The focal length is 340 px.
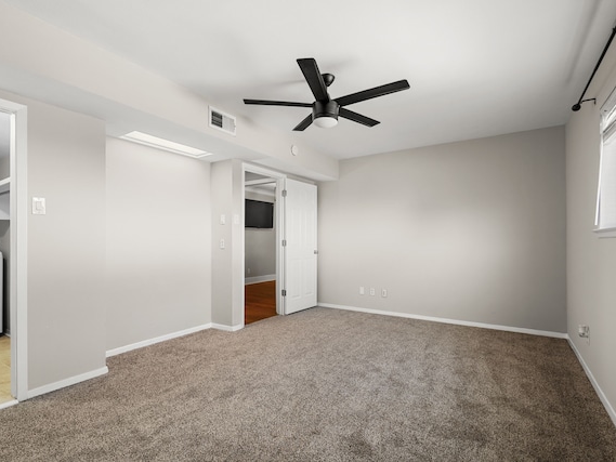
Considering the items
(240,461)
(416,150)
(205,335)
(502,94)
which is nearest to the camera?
(240,461)

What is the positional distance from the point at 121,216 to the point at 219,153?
49.4 inches

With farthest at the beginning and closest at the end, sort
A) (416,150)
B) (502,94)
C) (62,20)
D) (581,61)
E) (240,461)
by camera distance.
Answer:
(416,150) > (502,94) > (581,61) > (62,20) > (240,461)

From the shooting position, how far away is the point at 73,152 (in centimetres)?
266

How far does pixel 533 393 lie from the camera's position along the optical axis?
100 inches

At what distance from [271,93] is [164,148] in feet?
4.76

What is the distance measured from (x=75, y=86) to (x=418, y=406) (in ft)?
10.5

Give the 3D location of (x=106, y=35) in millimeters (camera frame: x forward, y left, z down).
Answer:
(2249, 1348, -1310)

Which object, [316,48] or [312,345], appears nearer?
[316,48]

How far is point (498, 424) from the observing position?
2.13 meters

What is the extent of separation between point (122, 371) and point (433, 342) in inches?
123

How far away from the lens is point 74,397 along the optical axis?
2.44 metres

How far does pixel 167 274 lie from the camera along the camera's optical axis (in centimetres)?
389

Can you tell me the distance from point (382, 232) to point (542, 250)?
2.04 m

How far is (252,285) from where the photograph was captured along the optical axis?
26.6 ft

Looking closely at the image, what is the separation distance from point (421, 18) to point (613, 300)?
220 cm

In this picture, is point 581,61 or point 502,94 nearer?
point 581,61

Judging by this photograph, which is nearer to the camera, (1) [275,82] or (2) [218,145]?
(1) [275,82]

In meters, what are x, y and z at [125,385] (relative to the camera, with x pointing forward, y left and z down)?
(2.64, 1.44, 1.21)

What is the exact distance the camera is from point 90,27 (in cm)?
217

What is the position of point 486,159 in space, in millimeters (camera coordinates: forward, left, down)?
(4470, -2350, -940)

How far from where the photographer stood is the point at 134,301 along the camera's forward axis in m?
3.55

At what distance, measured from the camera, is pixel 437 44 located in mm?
2395
